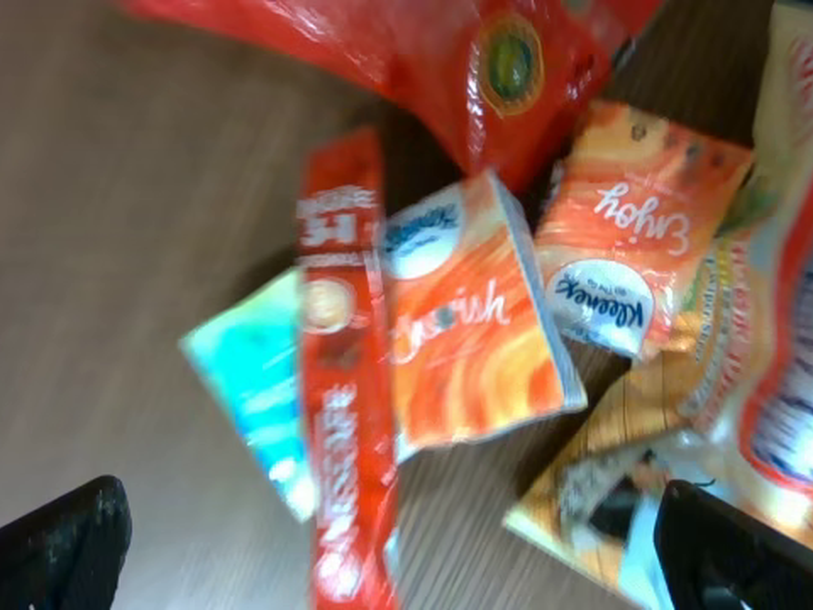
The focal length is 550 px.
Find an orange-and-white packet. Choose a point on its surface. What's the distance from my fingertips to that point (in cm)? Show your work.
Where the fingertips would meet: at (391, 505), depth ≈ 9.5 cm
Orange-and-white packet: at (652, 175), depth ≈ 16.0 cm
Ahead = object depth - fingertip depth = 16.0 - 9.5 = 6.5 cm
Right of the fingertips ≈ 7.6 cm
Down from the fingertips ≈ -7.2 cm
Total distance = √(ahead² + right² + down²) = √(6.5² + 7.6² + (-7.2)²) = 12.3 cm
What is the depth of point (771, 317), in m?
0.141
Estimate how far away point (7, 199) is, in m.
0.213
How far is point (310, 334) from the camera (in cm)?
17.3
